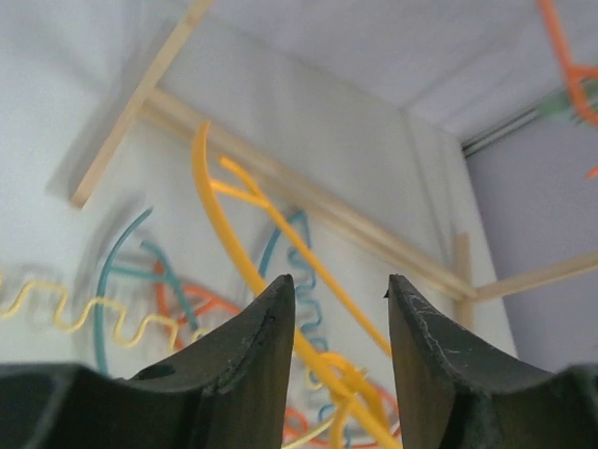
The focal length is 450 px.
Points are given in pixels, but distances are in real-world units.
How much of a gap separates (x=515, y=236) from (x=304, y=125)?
530 mm

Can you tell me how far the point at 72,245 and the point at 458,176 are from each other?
2.497 ft

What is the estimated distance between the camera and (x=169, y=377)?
2.80 inches

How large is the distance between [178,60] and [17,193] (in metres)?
0.262

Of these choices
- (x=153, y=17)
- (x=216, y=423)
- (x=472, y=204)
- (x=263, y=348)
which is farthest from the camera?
(x=472, y=204)

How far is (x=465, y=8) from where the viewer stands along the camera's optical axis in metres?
0.664

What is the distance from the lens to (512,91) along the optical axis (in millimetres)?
861

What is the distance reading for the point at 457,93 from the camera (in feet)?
2.798

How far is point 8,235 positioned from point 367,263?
432mm

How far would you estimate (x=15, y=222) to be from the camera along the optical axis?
406 millimetres

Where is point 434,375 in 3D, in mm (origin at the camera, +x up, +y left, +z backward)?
(-24, -22, -69)

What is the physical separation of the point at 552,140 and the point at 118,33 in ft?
2.637

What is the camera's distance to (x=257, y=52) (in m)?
0.684

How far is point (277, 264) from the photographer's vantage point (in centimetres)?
55.7

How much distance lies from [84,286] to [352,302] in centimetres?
32.7

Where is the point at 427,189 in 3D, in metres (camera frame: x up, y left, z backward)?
(0.067, -0.248, -0.840)

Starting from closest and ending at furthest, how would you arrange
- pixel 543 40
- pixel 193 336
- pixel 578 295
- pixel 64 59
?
pixel 193 336, pixel 64 59, pixel 543 40, pixel 578 295

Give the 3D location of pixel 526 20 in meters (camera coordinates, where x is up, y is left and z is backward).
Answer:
(0.333, -0.371, -0.692)

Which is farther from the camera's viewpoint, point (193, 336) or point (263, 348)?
point (193, 336)

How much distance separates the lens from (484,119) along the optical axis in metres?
0.940

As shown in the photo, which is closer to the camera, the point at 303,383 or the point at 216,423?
the point at 216,423

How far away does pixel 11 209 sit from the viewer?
1.340ft

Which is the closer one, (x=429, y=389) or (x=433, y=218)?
(x=429, y=389)
